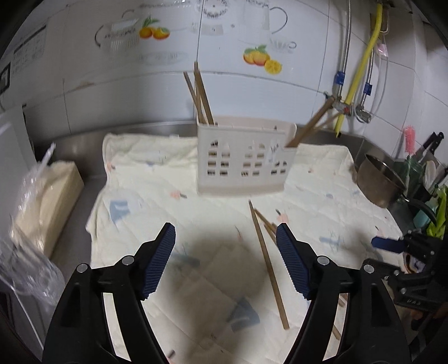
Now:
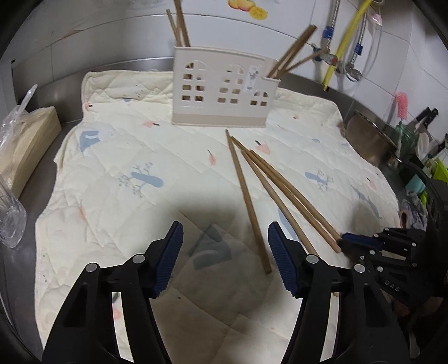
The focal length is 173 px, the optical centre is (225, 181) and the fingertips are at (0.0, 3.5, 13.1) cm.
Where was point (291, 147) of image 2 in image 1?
[308, 211]
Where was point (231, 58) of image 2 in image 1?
[253, 136]
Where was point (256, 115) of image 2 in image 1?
[276, 182]
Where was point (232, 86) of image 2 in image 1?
[255, 161]
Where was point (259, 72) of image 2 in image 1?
[279, 145]
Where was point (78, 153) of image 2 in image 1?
[110, 224]
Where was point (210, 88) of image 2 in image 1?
[234, 164]
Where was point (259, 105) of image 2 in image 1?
[279, 173]
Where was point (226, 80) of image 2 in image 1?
[249, 156]
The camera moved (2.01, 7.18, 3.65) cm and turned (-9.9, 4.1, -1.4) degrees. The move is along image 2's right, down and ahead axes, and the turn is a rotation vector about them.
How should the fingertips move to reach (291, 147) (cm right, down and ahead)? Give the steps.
Match in image 1: (308, 211)
Lens distortion: too large to triangulate
Depth: about 30.5 cm
Right of the camera: about 12.5 cm
Down from the camera: about -6.2 cm
From the fingertips = (right, down, depth) - fingertips = (12.5, -6.2, 30.5) - (0.0, 3.5, 13.1) = (12.5, -9.7, 17.4) cm
Between the fingers? no
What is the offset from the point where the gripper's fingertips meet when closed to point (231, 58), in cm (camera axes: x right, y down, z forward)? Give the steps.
Match in image 1: (253, 136)
Lens distortion: too large to triangulate
Depth: about 21.8 cm
Right of the camera: about 0.8 cm
Down from the camera: about -18.9 cm
From the fingertips = (right, down, depth) - fingertips = (0.8, -18.9, 21.8) - (0.0, 3.5, 13.1) = (0.8, -22.4, 8.7) cm
Between the fingers? no
